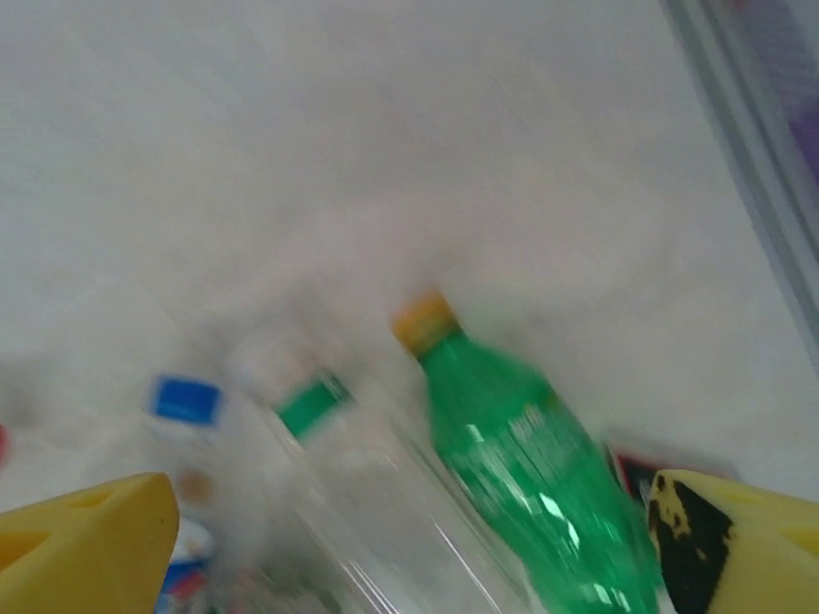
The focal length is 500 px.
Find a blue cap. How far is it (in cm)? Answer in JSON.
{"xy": [188, 402], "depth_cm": 22.6}
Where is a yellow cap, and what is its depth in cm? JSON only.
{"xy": [428, 319], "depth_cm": 23.3}
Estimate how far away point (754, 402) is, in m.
0.254
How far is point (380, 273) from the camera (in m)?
0.273
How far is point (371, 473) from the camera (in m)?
0.258
